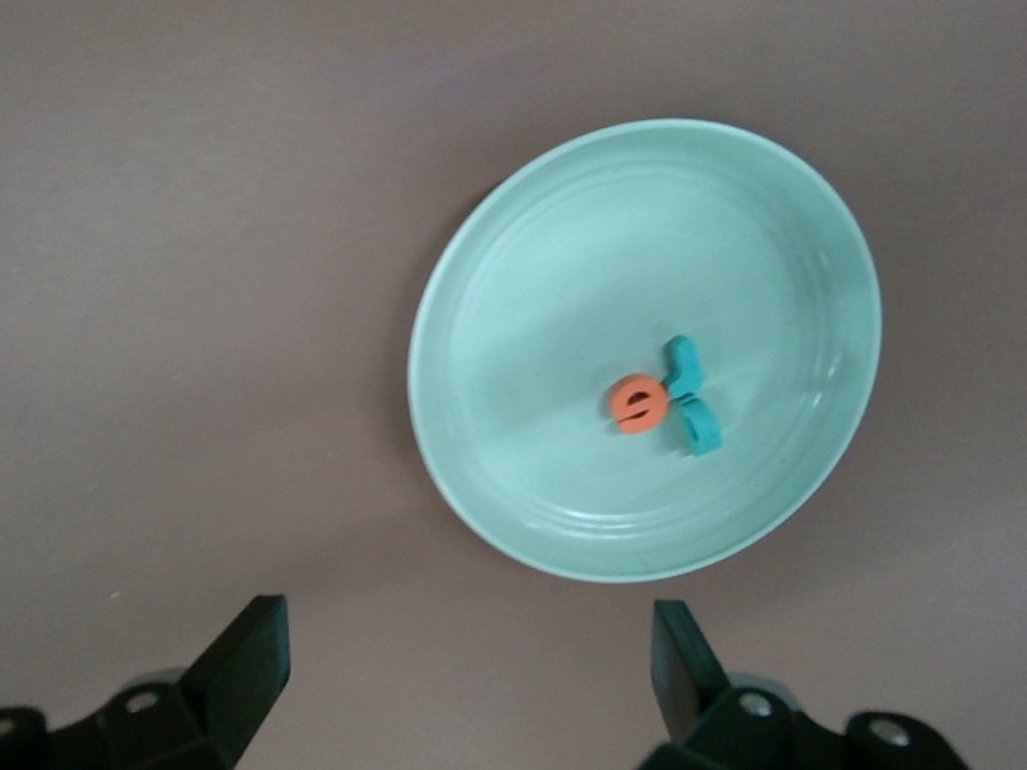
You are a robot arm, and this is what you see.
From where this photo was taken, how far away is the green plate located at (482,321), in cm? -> about 25.6 cm
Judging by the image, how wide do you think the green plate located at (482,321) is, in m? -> about 0.196 m
